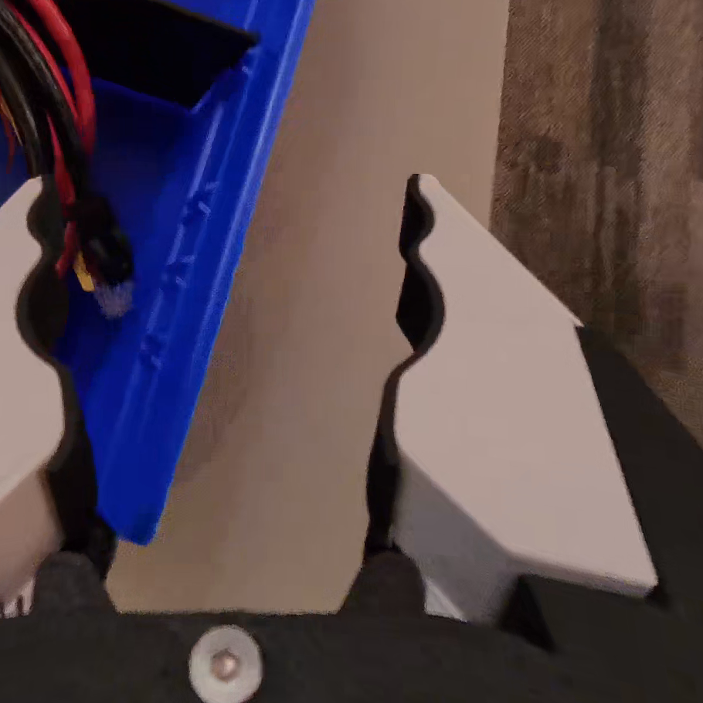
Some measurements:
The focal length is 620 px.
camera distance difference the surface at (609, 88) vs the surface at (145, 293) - 105 cm
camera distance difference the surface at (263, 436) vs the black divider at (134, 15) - 9 cm
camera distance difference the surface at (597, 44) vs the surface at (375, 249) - 97 cm
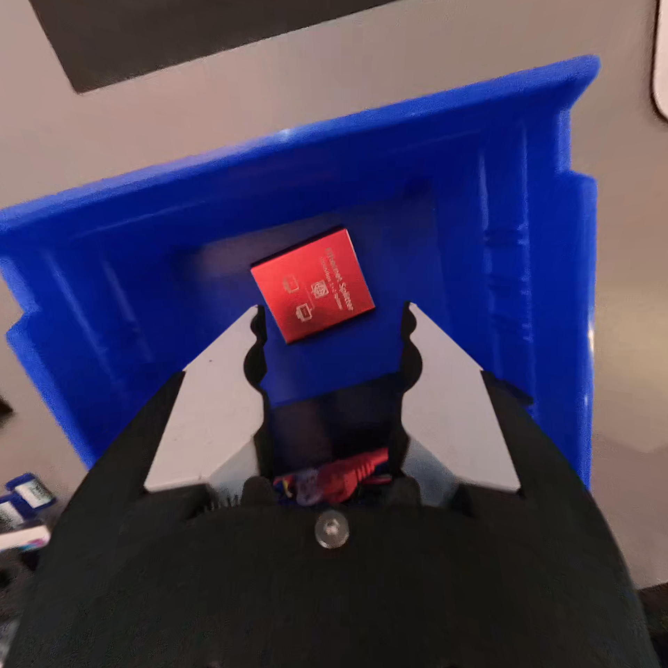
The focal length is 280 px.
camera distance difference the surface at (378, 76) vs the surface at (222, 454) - 10 cm
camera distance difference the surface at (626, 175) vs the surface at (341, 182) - 6 cm
